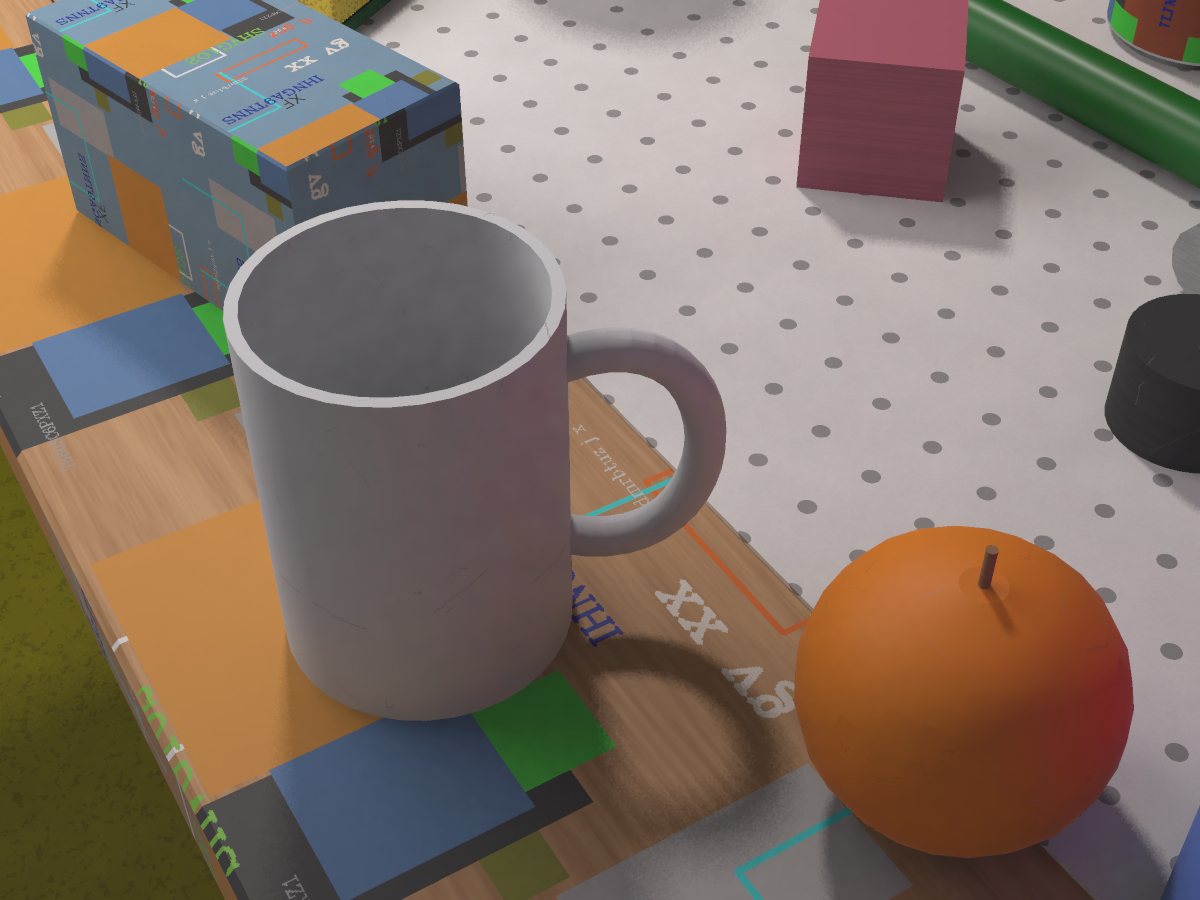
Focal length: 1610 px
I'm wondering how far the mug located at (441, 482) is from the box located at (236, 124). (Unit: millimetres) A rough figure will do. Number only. 162
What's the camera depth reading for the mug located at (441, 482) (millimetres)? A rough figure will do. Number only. 333
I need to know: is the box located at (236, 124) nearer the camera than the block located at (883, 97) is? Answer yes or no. Yes
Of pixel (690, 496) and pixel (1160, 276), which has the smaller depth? pixel (690, 496)
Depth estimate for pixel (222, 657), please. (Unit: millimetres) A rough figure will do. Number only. 398
